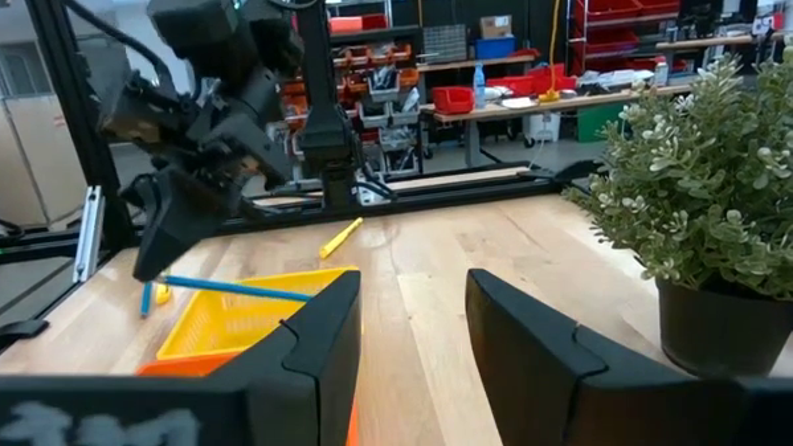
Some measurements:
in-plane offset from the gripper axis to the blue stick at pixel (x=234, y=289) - left by 139 millimeters and down by 150 millimeters
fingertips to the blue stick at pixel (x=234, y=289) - 325 millimeters
